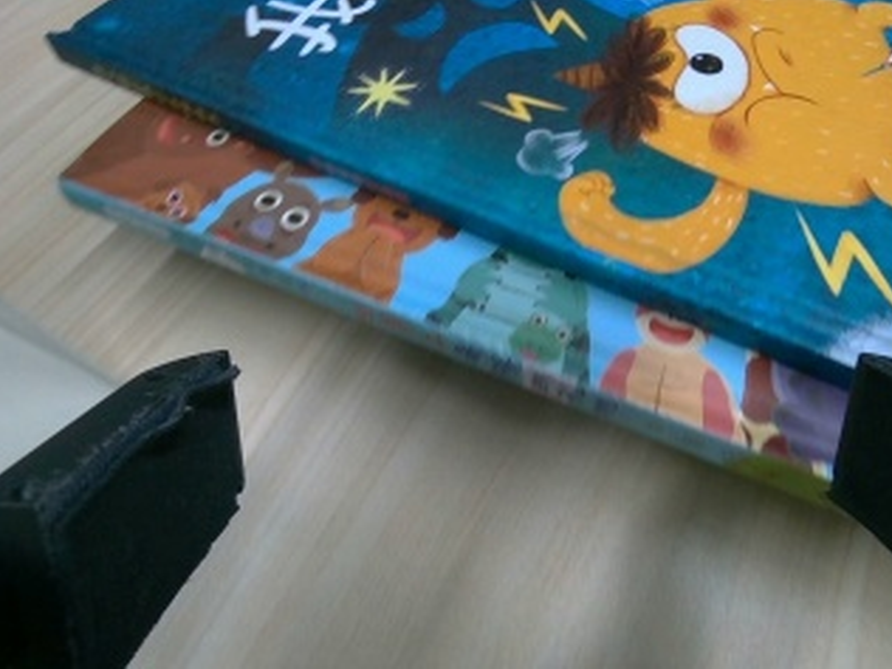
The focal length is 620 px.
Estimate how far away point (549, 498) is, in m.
0.145
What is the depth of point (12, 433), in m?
0.156
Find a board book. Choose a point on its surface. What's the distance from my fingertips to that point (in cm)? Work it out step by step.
Where the fingertips would meet: at (534, 371), depth ≈ 11.4 cm
Board book: at (167, 176), depth ≈ 15.4 cm
Ahead = object depth - fingertip depth = 15.4 - 11.4 = 4.0 cm
Right of the fingertips ≈ -8.9 cm
Down from the fingertips ≈ -4.6 cm
Distance = sqrt(ahead^2 + right^2 + down^2) = sqrt(4.0^2 + (-8.9)^2 + (-4.6)^2) = 10.8 cm
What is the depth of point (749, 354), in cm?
12.1
